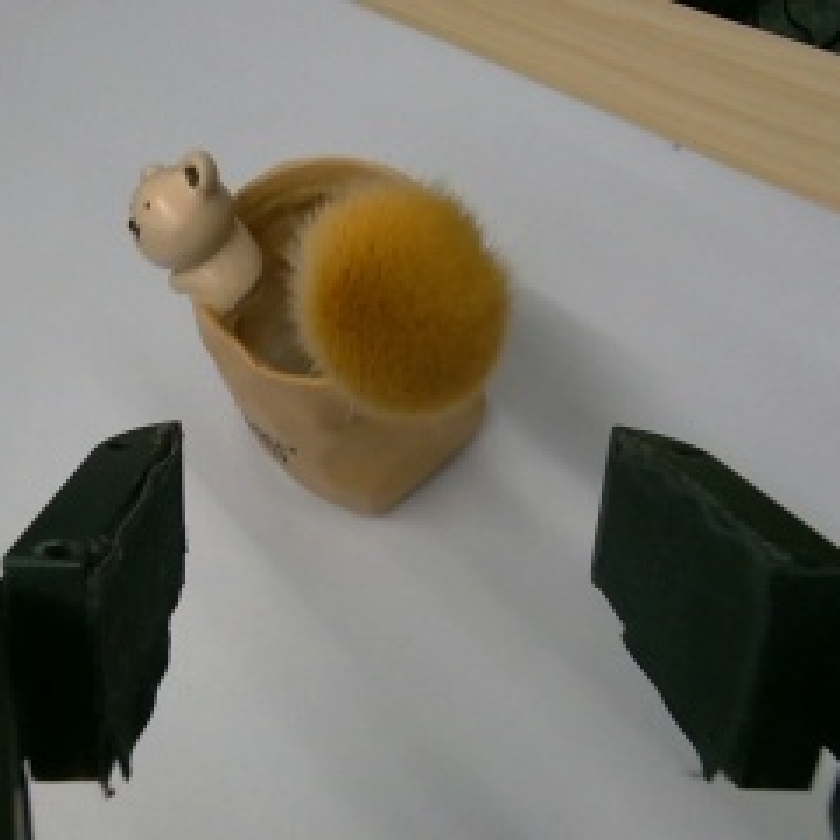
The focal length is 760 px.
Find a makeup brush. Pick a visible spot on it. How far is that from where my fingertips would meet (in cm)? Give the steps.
Where the fingertips would meet: at (377, 464), depth ~ 11.2 cm
Makeup brush: at (397, 271), depth ~ 9.7 cm
Forward = object depth - fingertip depth = 9.7 - 11.2 = -1.5 cm
Right of the fingertips ~ 0.1 cm
Down from the fingertips ~ -2.5 cm
Total distance = sqrt(forward**2 + right**2 + down**2) = sqrt((-1.5)**2 + 0.1**2 + (-2.5)**2) = 2.9 cm
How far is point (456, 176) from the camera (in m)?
0.300
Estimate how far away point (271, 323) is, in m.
0.211
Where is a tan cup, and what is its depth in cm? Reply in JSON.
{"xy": [362, 456], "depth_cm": 20.9}
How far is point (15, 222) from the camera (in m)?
0.358
